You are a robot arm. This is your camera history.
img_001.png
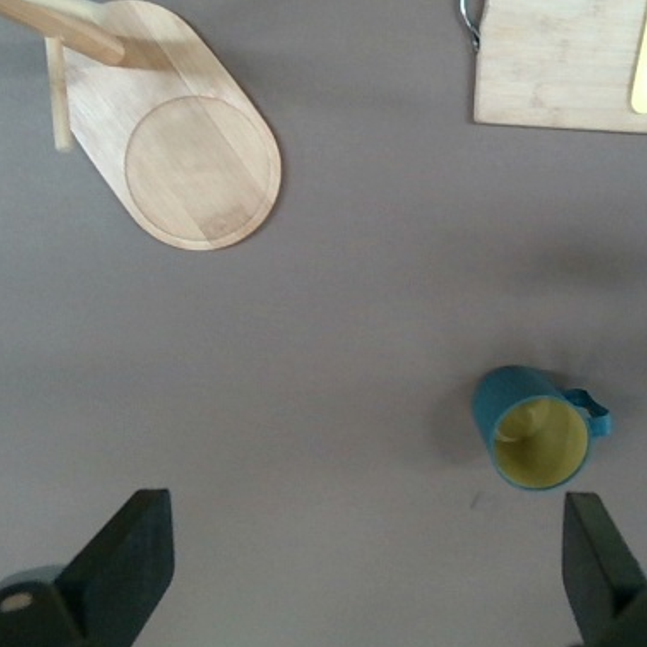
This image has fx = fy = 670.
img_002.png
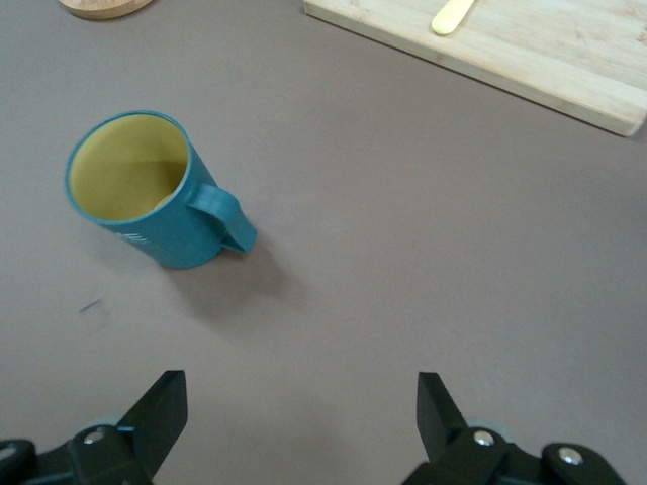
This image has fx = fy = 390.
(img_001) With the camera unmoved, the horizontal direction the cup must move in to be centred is left.
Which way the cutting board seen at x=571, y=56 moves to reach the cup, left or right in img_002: left.
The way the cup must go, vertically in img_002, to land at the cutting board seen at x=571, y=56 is up.
